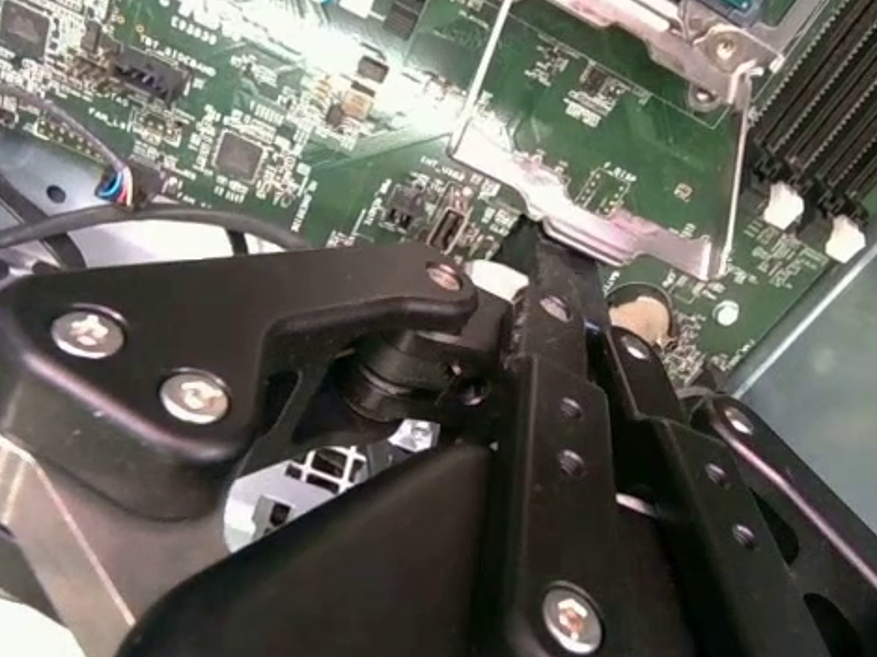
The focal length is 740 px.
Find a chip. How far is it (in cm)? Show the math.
Position in the image: (25, 28)
Edges: (16, 54), (28, 7)
Size in pixels = sqrt((28 - 16)^2 + (54 - 7)^2) = 49 px
Actual size ≈ 1.3 cm
Depth = focal length * actual size / size in pixels = 740 * 1.3 / 49 = 19.6 cm
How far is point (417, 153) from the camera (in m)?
0.198
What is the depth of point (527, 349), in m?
0.107
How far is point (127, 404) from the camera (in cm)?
6.5
